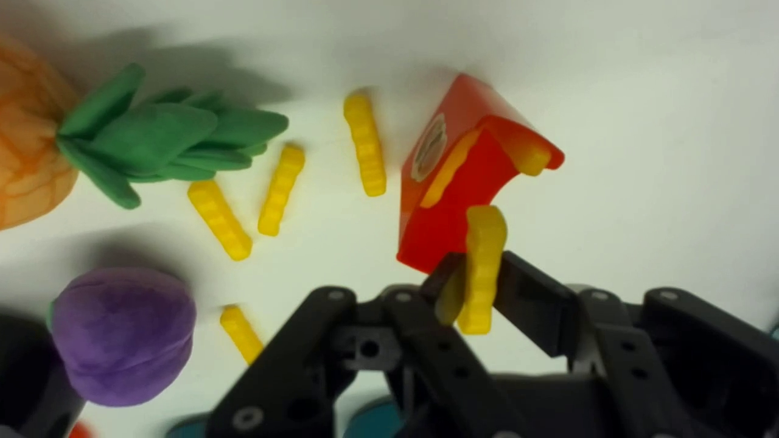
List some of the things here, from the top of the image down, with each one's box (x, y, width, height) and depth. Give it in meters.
plush pineapple toy: [0, 36, 288, 194], 0.161 m
teal object: [56, 64, 232, 145], 0.170 m
red object: [397, 74, 167, 200], 0.181 m
purple plush toy: [51, 268, 145, 138], 0.220 m
black object: [0, 315, 85, 123], 0.262 m

